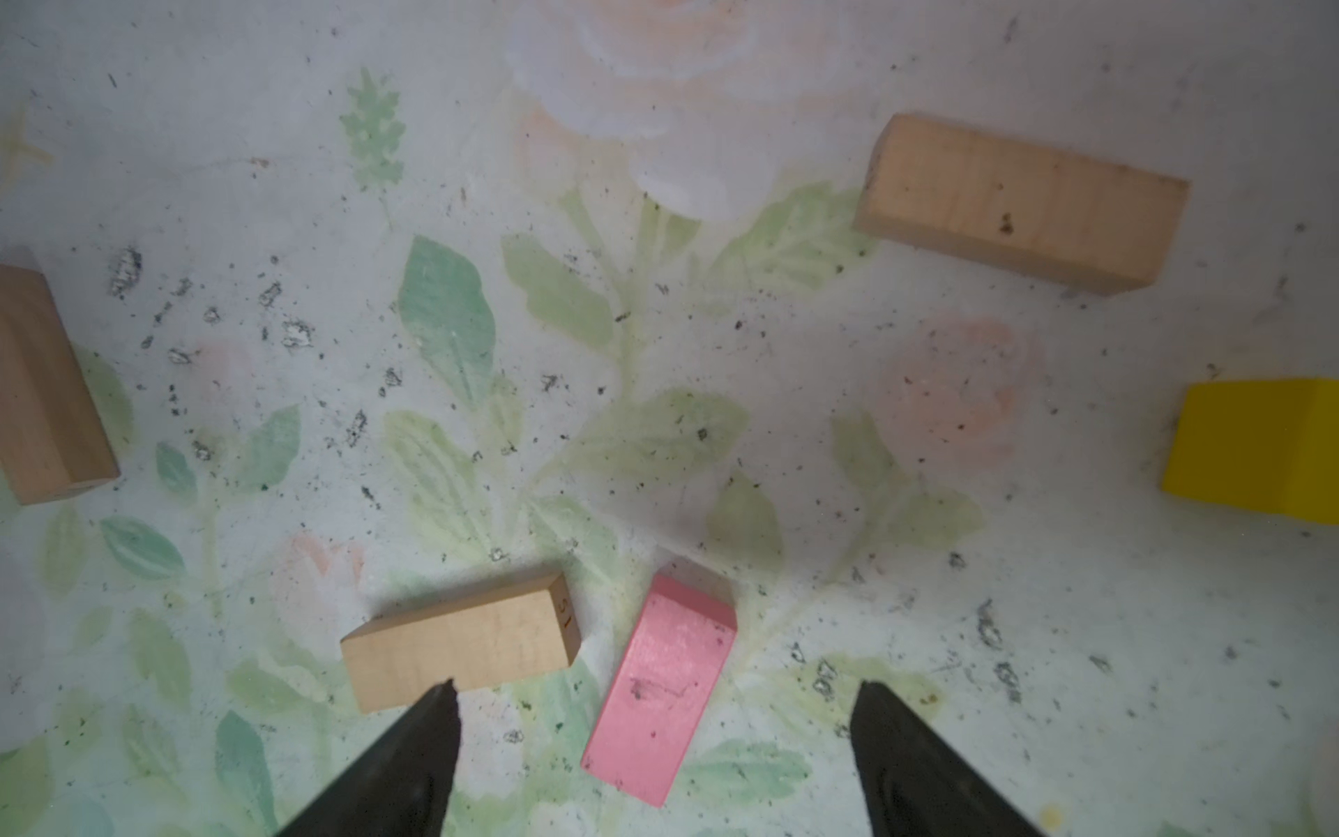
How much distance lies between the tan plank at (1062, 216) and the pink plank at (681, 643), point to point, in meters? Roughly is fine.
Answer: Going straight from the tan plank at (1062, 216) to the pink plank at (681, 643) covers 0.15 meters.
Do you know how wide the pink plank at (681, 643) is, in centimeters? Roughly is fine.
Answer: The breadth of the pink plank at (681, 643) is about 3 centimeters.
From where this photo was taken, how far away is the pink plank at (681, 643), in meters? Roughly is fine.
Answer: In this image, the depth of the pink plank at (681, 643) is roughly 0.14 meters.
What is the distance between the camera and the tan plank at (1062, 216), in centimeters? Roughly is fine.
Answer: The z-distance from the camera to the tan plank at (1062, 216) is 12 centimeters.
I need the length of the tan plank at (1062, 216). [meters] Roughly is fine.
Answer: Tip to tip, the tan plank at (1062, 216) measures about 0.08 meters.
